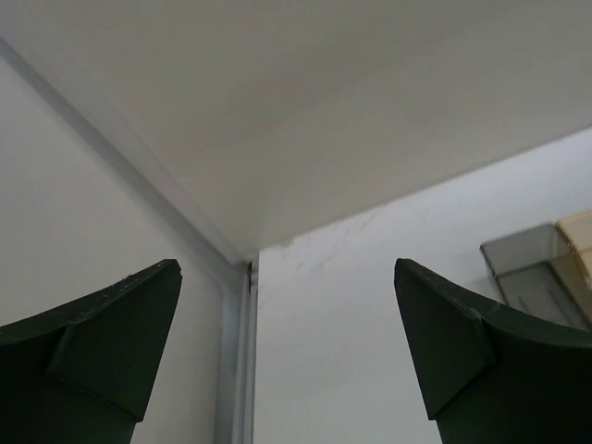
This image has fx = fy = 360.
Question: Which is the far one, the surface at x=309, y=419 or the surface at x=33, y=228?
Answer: The surface at x=309, y=419, I'd say.

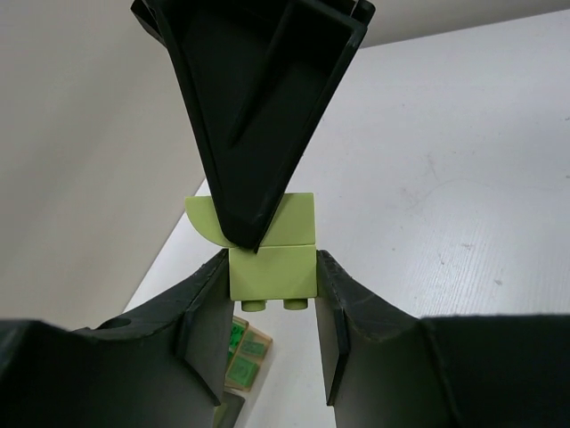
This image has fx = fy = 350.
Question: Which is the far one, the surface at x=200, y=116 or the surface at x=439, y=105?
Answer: The surface at x=439, y=105, I'd say.

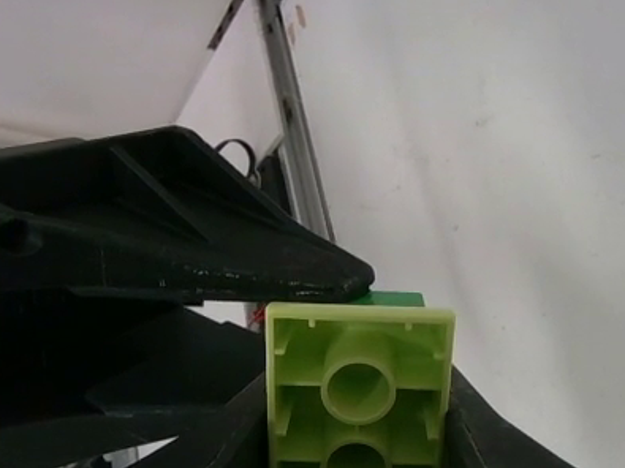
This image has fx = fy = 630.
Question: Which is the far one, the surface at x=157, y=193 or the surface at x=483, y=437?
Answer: The surface at x=157, y=193, I'd say.

